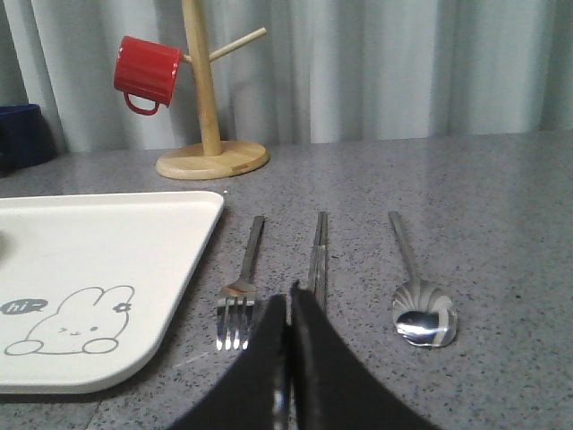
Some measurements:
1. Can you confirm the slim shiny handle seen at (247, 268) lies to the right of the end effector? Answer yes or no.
no
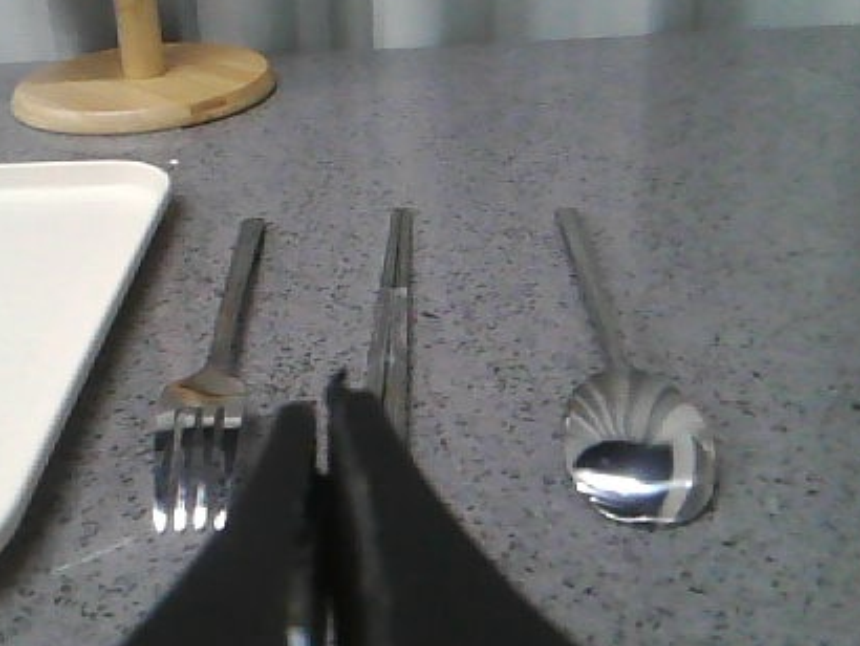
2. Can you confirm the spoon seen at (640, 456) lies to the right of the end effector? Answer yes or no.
yes
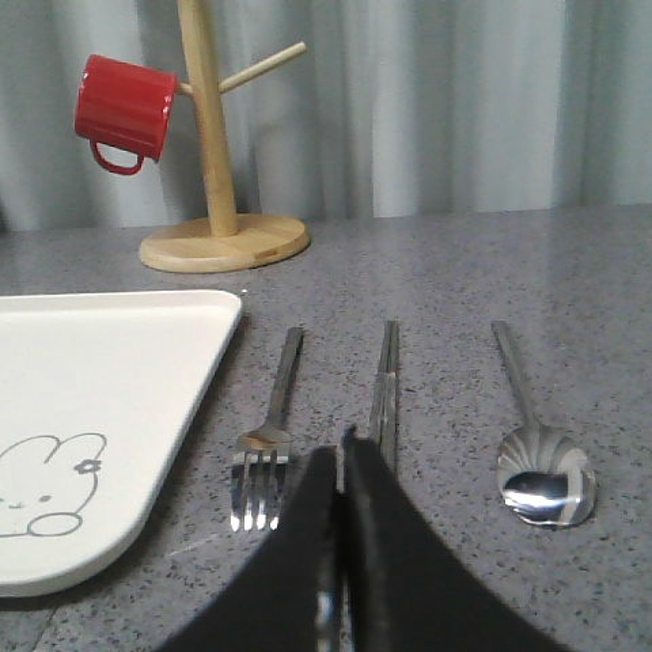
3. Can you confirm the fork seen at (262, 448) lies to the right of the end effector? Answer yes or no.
no
